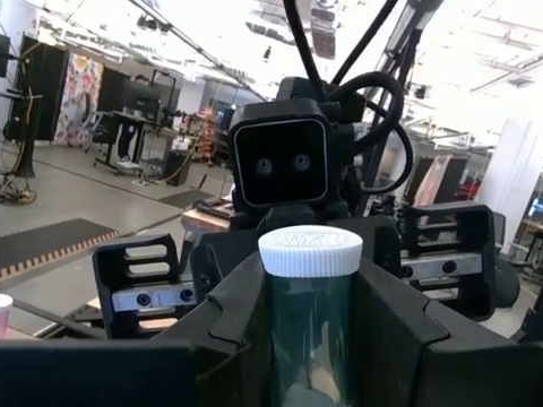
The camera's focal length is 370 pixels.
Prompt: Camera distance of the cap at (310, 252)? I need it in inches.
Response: Approximately 3.5 inches.

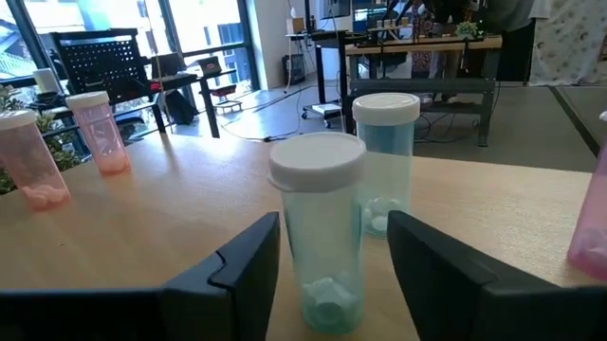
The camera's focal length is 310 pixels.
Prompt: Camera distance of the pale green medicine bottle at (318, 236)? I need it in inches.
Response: Approximately 3.3 inches.

